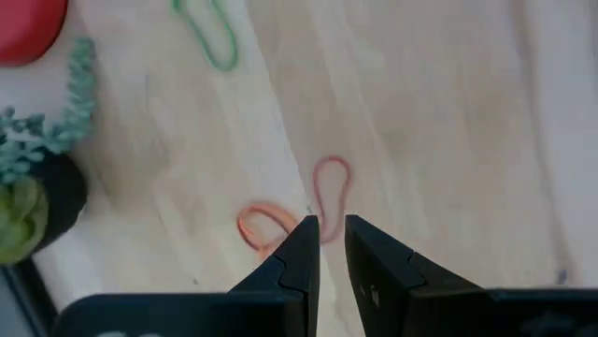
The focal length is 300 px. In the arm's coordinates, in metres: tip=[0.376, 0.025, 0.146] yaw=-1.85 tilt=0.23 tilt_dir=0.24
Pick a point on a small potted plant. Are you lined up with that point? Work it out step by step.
Small potted plant: at (33, 192)
Where the gripper would land: (334, 166)
Offset right in the image ≈ -0.225 m
Offset up in the image ≈ -0.014 m
Image right, in the arm's axes = (cos(yaw), sin(yaw)) = (cos(-1.85), sin(-1.85)) = (-0.276, -0.961)
Image up, in the arm's axes = (-sin(yaw), cos(yaw)) = (0.961, -0.276)
Move = offset right × image right + offset up × image up = -0.225 × (-0.276, -0.961) + (-0.014) × (0.961, -0.276) = (0.049, 0.220) m
Target = tip + move = (0.376, 0.025) + (0.049, 0.220) = (0.425, 0.245) m
Distance to move = √(0.049² + 0.220²) = 0.225 m
Lined up (within 0.02 m)? 0.225 ≥ 0.02, so no
